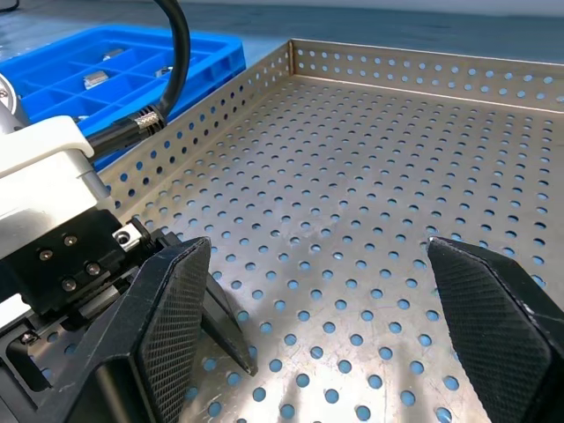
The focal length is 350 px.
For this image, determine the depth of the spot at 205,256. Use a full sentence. The distance from the camera to the spot at 205,256 comes out to 10.0 centimetres.
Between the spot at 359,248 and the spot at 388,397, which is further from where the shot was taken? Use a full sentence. Of the spot at 388,397 and the spot at 359,248, the camera is farther from the spot at 359,248.
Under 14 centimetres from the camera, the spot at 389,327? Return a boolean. False
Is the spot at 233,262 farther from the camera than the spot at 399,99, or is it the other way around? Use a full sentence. Between the spot at 233,262 and the spot at 399,99, the one lying at greater depth is the spot at 399,99.
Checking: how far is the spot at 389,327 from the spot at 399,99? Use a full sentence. The segment joining the spot at 389,327 and the spot at 399,99 has a length of 24.0 centimetres.
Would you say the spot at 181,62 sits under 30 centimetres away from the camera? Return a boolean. True
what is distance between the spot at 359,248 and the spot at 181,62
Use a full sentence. Measured in 3D, the distance from the spot at 359,248 to the spot at 181,62 is 14.3 centimetres.
